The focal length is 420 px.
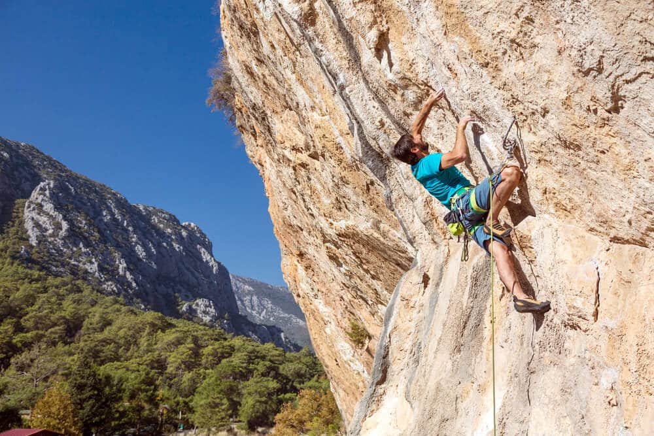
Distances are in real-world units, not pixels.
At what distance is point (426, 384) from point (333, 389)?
9.86 metres

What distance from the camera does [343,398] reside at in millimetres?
12867

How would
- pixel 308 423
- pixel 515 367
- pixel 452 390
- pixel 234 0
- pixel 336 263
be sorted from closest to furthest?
pixel 515 367 < pixel 452 390 < pixel 234 0 < pixel 336 263 < pixel 308 423

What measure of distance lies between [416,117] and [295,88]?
2927 millimetres

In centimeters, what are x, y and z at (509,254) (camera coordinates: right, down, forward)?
(172, 34, 395)

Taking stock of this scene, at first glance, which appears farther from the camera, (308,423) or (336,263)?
(308,423)

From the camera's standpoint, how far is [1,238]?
69562mm

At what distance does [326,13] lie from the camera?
4.86 m

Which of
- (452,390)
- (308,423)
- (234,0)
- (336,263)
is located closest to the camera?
(452,390)

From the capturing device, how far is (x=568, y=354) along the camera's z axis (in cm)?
333

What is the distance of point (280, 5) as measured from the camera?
514 centimetres

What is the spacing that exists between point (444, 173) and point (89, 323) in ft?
194

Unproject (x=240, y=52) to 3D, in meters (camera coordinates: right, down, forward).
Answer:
(-1.62, -3.10, 7.89)

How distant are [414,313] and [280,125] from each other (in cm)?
446

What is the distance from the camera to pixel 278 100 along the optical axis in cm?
785

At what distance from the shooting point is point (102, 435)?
30.7 metres

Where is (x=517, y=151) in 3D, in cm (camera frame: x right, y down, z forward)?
(165, -58, 365)

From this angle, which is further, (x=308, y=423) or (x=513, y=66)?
(x=308, y=423)

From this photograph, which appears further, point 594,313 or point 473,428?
point 473,428

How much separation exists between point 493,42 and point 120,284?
87.6 m

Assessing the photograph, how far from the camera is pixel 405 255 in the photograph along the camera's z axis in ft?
23.6

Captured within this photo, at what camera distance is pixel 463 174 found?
4.66 metres

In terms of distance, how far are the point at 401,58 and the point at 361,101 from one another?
97cm
